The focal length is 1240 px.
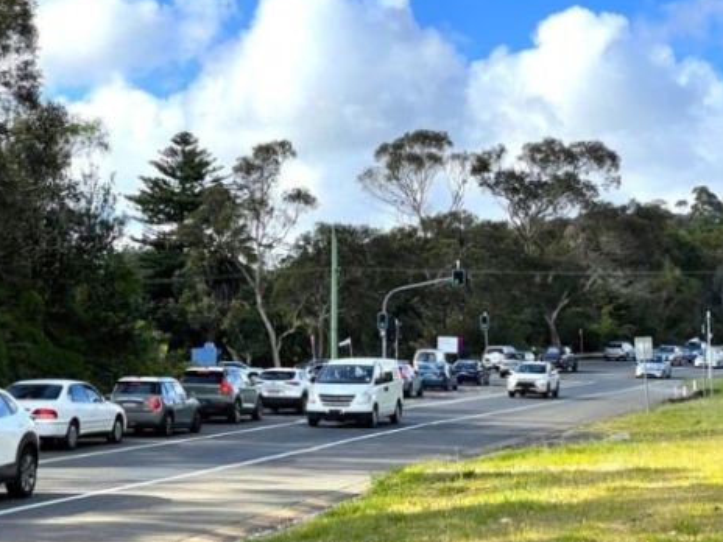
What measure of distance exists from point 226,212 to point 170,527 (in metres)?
60.9

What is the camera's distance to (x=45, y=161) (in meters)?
39.6

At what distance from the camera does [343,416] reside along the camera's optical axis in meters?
33.2

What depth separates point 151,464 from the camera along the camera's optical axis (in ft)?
73.8

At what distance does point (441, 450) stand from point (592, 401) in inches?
988

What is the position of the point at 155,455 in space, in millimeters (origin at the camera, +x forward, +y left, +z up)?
(24761, 4158, -3723)

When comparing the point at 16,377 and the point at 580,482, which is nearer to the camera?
the point at 580,482

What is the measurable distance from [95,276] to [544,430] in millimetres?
20508

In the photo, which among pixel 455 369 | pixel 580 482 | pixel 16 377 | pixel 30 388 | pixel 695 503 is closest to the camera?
pixel 695 503

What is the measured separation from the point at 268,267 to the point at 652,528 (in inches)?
2550

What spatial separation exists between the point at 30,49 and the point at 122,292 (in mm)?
11491

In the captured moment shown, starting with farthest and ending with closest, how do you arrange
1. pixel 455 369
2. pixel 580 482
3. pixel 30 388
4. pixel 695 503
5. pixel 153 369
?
1. pixel 455 369
2. pixel 153 369
3. pixel 30 388
4. pixel 580 482
5. pixel 695 503

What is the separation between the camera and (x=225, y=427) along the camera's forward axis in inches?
1363

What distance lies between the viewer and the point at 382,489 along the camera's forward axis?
54.5 ft

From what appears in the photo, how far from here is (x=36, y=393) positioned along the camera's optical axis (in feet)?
88.8

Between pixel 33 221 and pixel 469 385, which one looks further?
pixel 469 385

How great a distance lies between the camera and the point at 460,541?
11.4m

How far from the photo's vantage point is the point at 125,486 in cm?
1854

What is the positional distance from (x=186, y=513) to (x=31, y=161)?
2595 cm

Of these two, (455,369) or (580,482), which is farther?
(455,369)

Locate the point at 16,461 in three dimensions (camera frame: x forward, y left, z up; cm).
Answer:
(1652, 467, -258)

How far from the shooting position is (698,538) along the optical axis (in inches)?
441

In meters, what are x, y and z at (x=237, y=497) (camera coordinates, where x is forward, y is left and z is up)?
(17.30, 1.74, -3.18)
